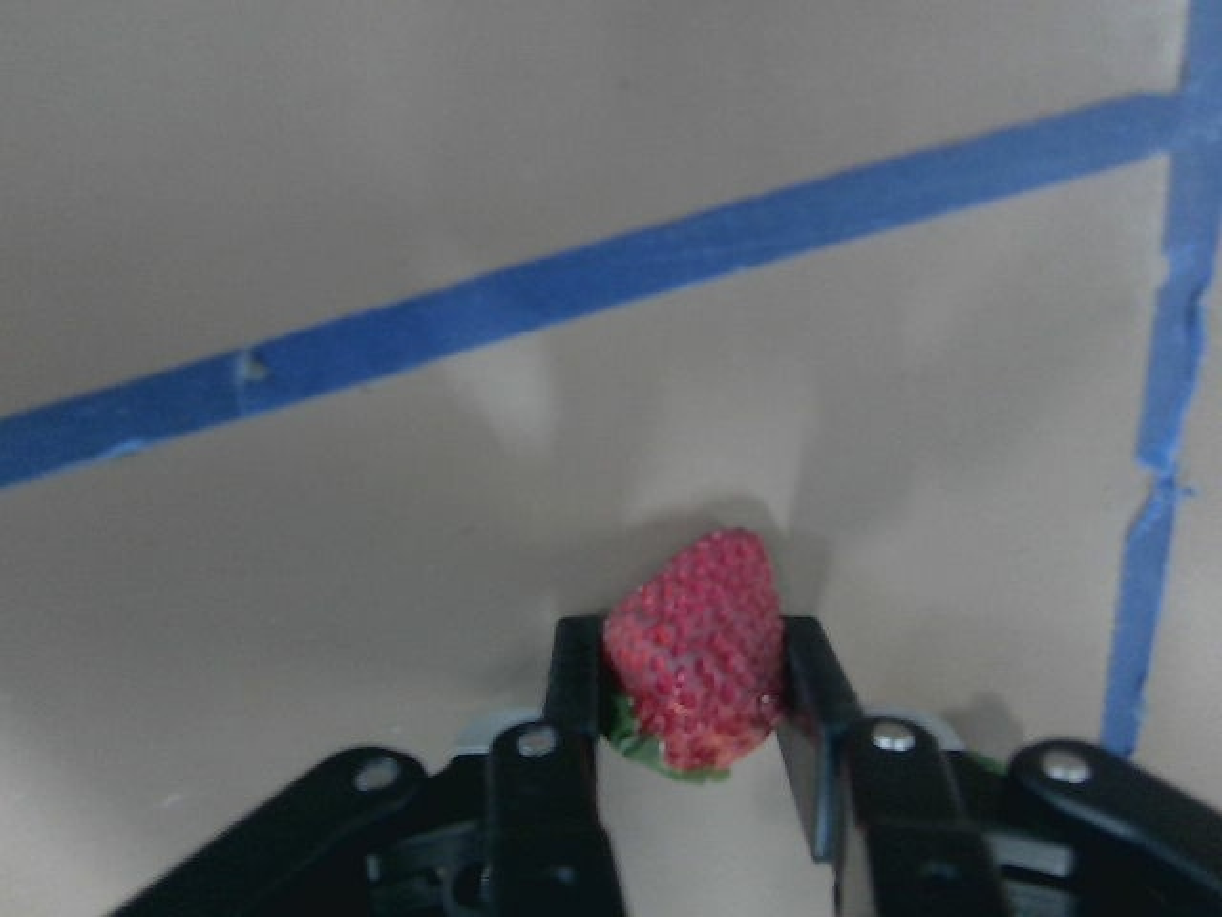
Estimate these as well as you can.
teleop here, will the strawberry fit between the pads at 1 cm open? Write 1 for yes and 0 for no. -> 0
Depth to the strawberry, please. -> 13.5 cm
